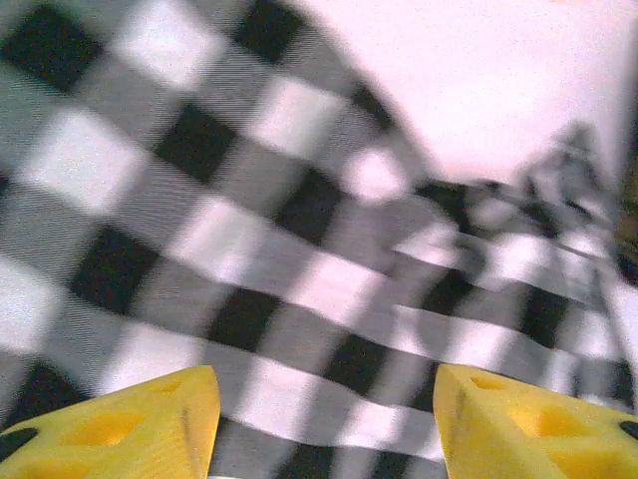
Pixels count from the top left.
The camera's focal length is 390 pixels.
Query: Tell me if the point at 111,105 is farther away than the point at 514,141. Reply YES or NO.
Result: NO
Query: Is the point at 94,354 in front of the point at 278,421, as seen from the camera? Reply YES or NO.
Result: YES
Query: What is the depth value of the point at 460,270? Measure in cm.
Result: It's roughly 29.3 centimeters from the lens.
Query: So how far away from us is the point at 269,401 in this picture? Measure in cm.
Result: It's about 24.6 centimeters away.
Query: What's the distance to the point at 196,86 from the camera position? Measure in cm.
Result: 21.8 centimeters, roughly.
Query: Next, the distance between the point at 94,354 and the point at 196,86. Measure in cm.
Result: Around 15.5 centimeters.
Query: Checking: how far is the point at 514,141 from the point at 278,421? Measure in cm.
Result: I'd say 28.1 centimeters.
